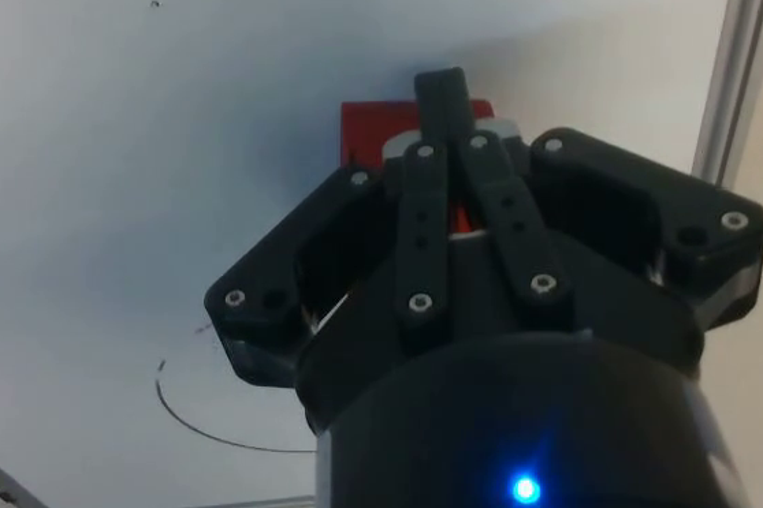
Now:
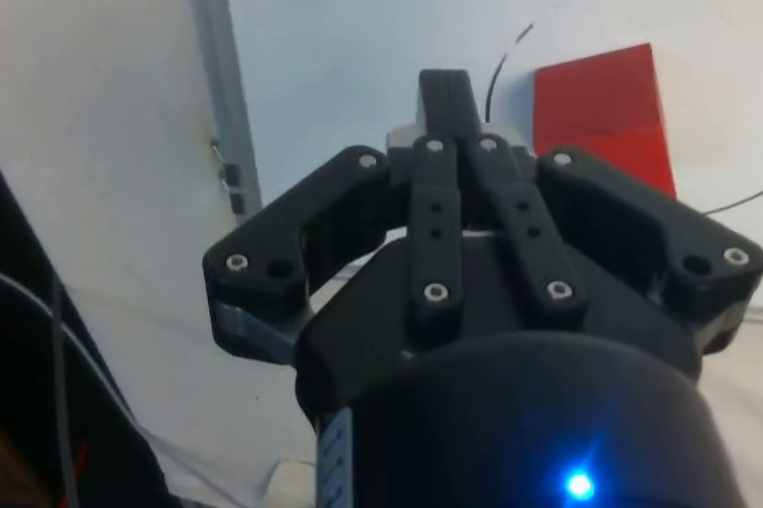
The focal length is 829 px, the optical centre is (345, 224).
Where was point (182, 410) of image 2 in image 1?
out of view
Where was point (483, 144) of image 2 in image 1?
moved
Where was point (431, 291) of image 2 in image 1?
moved
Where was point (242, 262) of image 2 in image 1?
moved
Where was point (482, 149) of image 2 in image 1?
moved
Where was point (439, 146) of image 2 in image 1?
moved
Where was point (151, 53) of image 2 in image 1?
out of view
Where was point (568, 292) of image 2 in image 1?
moved
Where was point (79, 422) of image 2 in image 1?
out of view
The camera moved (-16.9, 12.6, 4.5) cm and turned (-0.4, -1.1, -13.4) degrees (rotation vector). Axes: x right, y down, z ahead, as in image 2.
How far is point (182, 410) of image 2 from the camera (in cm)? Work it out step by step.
In image 1: out of view, so can't triangulate
Depth by eye ≈ 71.8 cm
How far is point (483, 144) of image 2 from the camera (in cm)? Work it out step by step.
In image 1: it moved, so can't triangulate
Depth by eye ≈ 18.4 cm
